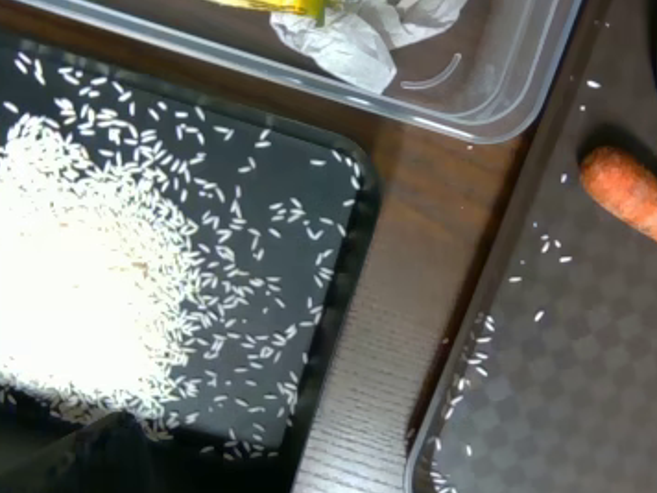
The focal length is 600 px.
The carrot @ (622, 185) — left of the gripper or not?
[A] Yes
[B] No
B

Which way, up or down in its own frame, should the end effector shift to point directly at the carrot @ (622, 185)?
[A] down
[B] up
A

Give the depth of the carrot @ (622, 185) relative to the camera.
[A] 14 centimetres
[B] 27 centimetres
B

